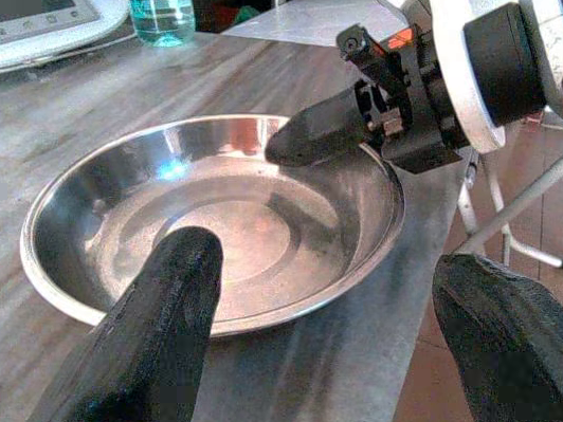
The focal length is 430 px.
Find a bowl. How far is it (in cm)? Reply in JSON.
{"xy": [147, 207], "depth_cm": 23.3}
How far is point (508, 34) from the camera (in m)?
0.16
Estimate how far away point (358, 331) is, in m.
0.17
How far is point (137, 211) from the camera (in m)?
0.23
